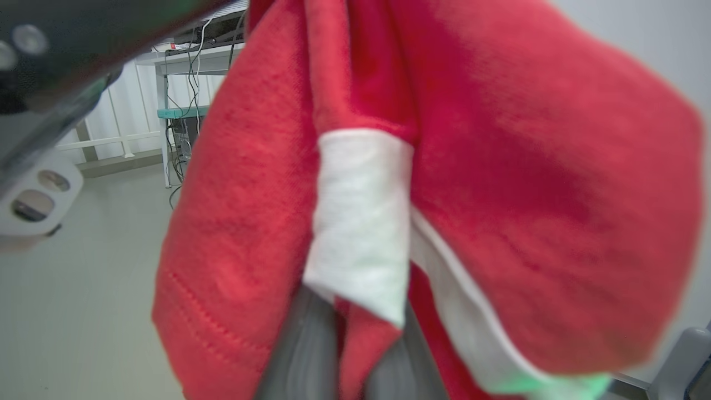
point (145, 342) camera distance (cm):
66
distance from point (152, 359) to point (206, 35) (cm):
110
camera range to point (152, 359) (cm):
64
